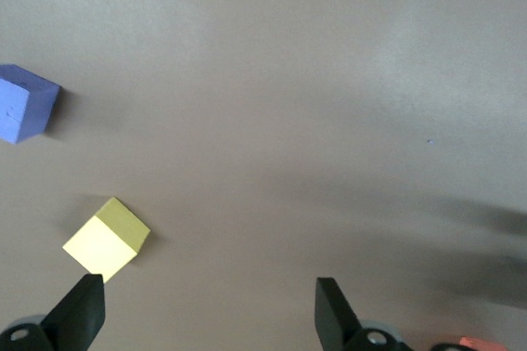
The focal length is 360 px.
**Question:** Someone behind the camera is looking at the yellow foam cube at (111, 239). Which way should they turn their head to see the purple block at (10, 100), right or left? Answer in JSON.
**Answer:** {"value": "left"}

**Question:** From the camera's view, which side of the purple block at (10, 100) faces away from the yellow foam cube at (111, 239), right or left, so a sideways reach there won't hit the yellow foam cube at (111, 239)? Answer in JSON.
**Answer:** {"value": "left"}

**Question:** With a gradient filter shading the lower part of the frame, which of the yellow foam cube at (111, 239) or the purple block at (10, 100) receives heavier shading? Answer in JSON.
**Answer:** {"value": "the yellow foam cube"}

